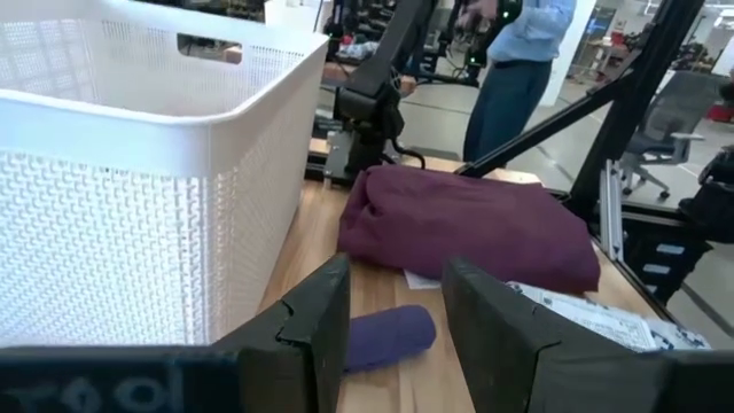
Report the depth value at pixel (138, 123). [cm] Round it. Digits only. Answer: 14
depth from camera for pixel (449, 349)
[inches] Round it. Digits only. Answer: 14
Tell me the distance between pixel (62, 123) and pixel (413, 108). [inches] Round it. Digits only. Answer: 155
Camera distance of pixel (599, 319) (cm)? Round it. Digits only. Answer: 34
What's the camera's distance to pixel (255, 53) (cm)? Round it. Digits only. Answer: 46
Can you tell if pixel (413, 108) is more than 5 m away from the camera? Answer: no
